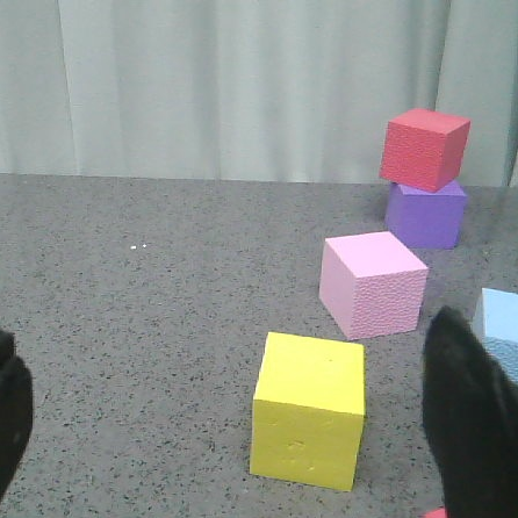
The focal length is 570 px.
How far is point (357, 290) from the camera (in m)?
0.429
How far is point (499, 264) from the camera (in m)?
0.562
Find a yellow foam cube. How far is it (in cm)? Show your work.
Pixel: (308, 397)
Edge pixels: (295, 481), (321, 340)
Span in pixels = sqrt((321 - 295)^2 + (481 - 340)^2) = 143 px
True span ≈ 8.4 cm
Depth = focal length * true span / span in pixels = 570 * 8.4 / 143 = 33.5 cm
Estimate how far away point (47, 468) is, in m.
0.343
